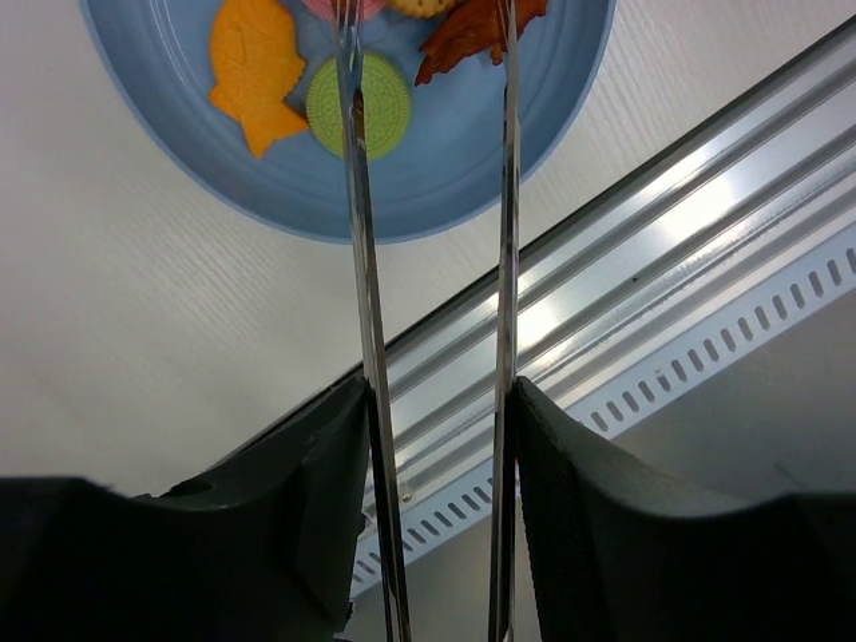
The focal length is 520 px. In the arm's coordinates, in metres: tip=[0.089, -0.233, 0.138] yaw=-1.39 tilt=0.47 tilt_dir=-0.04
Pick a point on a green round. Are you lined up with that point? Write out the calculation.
Green round: pixel (387, 107)
Where the gripper would land: (412, 259)
Gap right in the image: about -0.010 m
Gap up in the image: about 0.072 m
Image right, in the arm's axes = (cos(yaw), sin(yaw)) = (cos(-1.39), sin(-1.39)) = (0.180, -0.984)
Image up, in the arm's axes = (-sin(yaw), cos(yaw)) = (0.984, 0.180)
Move = gap right * image right + gap up * image up = -0.010 * (0.180, -0.984) + 0.072 * (0.984, 0.180) = (0.069, 0.023) m
New position = tip + move = (0.089, -0.233) + (0.069, 0.023) = (0.158, -0.210) m
Length of the move = sqrt(0.069^2 + 0.023^2) = 0.073 m
Lined up (within 0.02 m)? 0.073 >= 0.02, so no
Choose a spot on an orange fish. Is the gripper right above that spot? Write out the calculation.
Orange fish: pixel (257, 66)
Where the gripper would land: (412, 259)
Gap right in the image: about -0.061 m
Gap up in the image: about 0.088 m
Image right, in the arm's axes = (cos(yaw), sin(yaw)) = (cos(-1.39), sin(-1.39)) = (0.180, -0.984)
Image up, in the arm's axes = (-sin(yaw), cos(yaw)) = (0.984, 0.180)
Move = gap right * image right + gap up * image up = -0.061 * (0.180, -0.984) + 0.088 * (0.984, 0.180) = (0.076, 0.076) m
New position = tip + move = (0.089, -0.233) + (0.076, 0.076) = (0.165, -0.157) m
Length of the move = sqrt(0.076^2 + 0.076^2) = 0.107 m
Lined up (within 0.02 m)? 0.107 >= 0.02, so no
